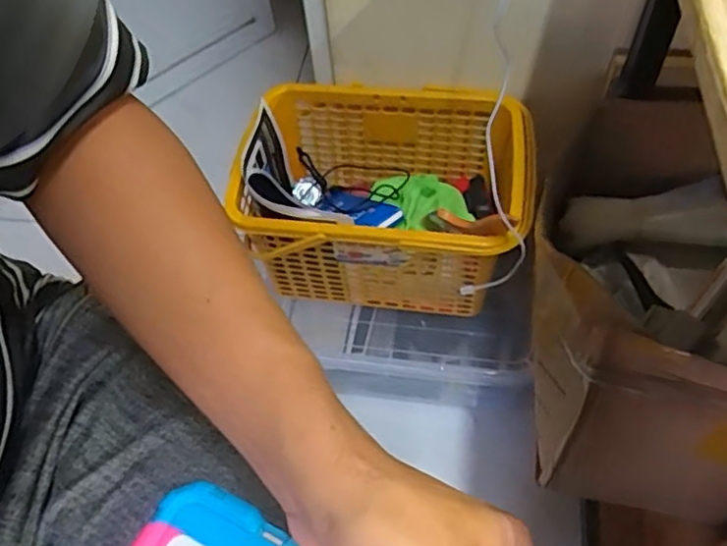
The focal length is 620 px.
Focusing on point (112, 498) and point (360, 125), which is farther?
point (360, 125)

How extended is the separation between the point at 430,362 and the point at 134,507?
55.8 cm

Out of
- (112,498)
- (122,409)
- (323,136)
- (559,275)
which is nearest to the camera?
(112,498)

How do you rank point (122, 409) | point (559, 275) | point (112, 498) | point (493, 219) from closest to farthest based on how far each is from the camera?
point (112, 498), point (122, 409), point (559, 275), point (493, 219)

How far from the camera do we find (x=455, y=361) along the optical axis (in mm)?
820

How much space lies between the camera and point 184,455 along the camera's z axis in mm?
322

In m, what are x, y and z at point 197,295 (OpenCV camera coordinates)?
(-0.072, 0.010, 0.272)

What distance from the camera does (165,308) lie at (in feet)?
0.906

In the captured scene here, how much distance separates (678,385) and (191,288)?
447mm

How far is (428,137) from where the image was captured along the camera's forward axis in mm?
857

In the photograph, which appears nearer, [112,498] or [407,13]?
[112,498]

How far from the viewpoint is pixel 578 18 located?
703 millimetres

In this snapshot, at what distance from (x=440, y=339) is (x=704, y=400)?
369 millimetres

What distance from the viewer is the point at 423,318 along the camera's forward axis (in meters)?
0.869

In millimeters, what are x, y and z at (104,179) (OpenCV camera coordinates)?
(-121, -44, 290)

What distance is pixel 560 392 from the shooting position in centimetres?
63.5

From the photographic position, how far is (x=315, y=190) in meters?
0.912

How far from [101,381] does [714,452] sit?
51.5 cm

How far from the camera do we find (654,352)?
541mm

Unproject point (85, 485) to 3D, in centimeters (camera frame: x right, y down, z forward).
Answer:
(-13.8, 10.5, 30.8)

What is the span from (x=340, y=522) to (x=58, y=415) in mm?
182

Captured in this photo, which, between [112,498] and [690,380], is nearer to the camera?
[112,498]

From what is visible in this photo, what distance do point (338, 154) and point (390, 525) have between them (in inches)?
29.36
